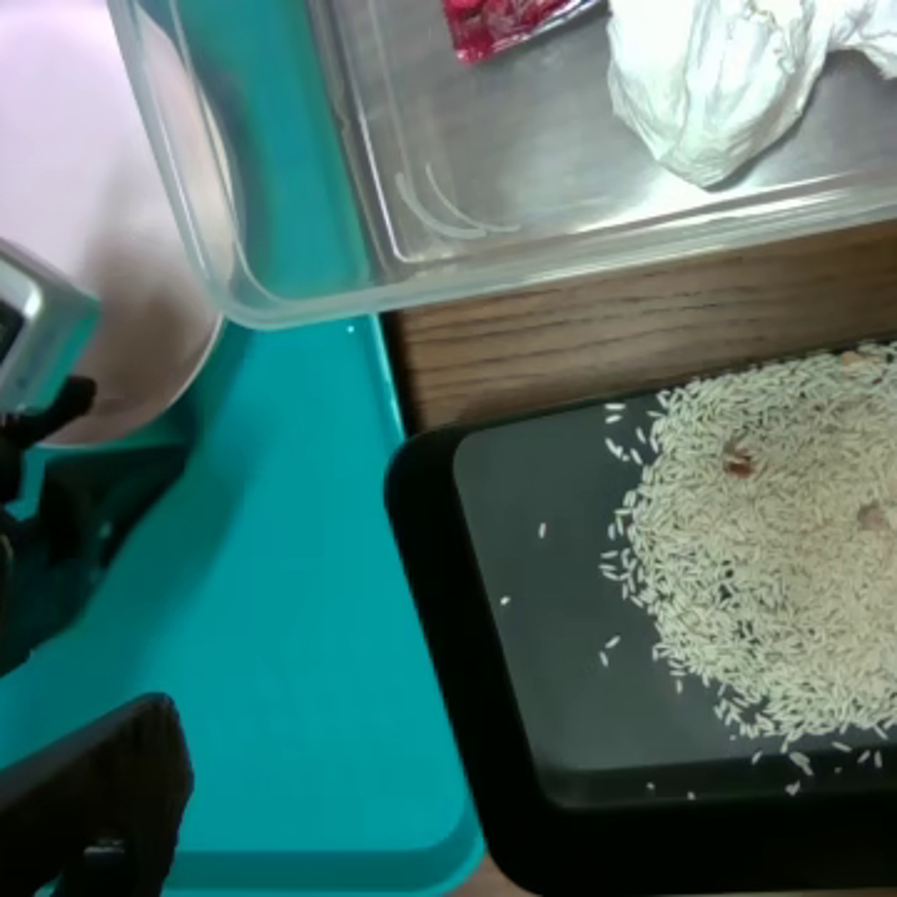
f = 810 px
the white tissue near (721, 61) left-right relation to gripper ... right
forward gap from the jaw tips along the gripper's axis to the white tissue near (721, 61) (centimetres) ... 16.6
